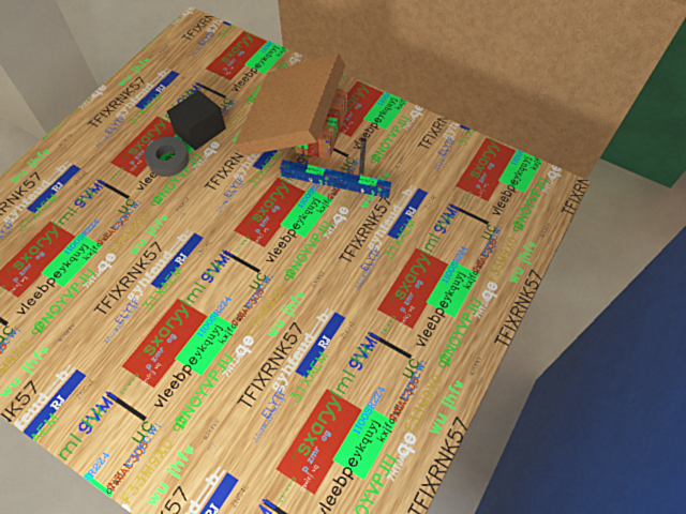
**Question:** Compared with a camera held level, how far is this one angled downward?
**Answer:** 61°.

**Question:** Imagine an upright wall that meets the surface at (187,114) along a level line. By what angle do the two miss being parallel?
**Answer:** 90°.

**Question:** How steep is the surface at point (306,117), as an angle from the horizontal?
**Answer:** 29°.

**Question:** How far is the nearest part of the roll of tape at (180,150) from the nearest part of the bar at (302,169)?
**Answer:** 15.7 centimeters.

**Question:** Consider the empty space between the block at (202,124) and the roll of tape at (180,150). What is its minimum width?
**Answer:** 1.0 centimeters.

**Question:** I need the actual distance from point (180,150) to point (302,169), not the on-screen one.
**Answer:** 20.6 centimeters.

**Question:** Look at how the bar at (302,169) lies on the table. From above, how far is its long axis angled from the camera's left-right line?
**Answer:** 14°.

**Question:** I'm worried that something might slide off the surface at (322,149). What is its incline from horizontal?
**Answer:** 90°.

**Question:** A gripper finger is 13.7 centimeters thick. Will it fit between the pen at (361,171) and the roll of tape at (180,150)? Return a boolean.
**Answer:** True

